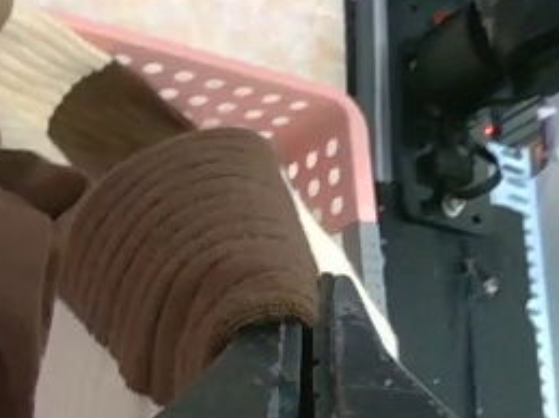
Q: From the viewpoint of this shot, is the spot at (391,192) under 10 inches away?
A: no
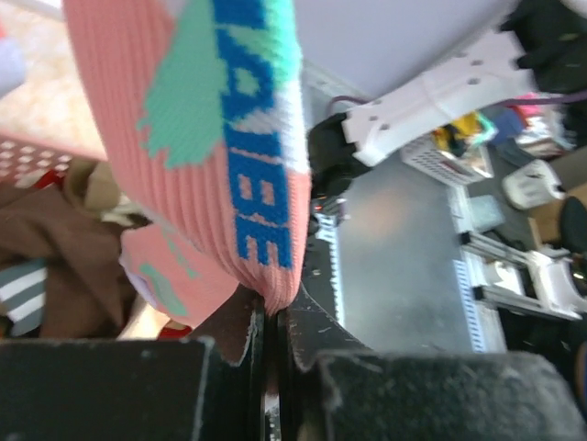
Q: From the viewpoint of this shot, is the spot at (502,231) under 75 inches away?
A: no
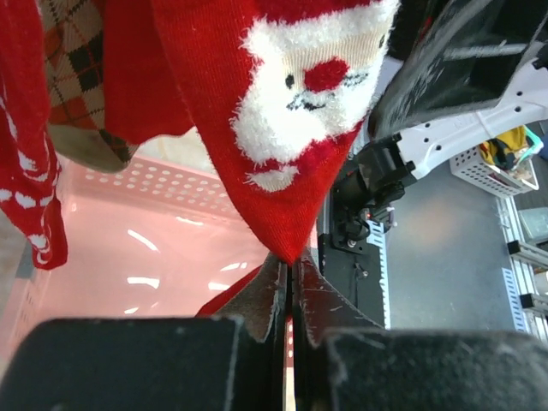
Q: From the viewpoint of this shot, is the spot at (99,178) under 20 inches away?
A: yes
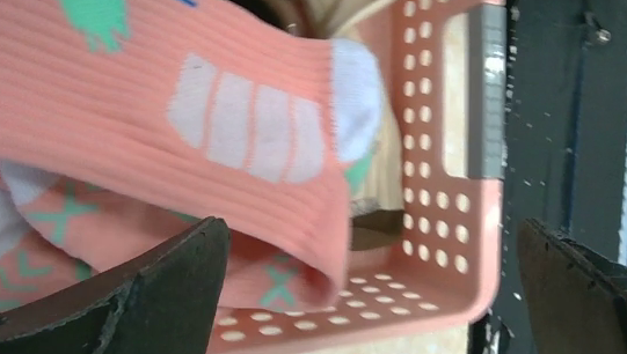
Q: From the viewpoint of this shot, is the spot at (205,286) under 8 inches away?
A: yes
